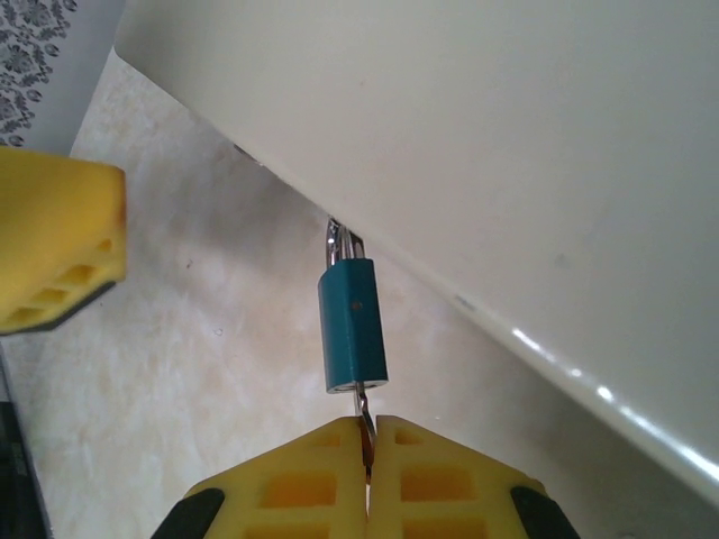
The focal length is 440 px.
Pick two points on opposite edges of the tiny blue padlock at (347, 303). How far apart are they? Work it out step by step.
Physical size: about 1.2 cm
Edge pixels: (320, 307), (377, 300)
Apparent size = sqrt((377 - 320)^2 + (307 - 300)^2) = 57 px
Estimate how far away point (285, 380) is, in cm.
17.5
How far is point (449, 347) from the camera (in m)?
0.132
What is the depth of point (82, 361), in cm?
32.1
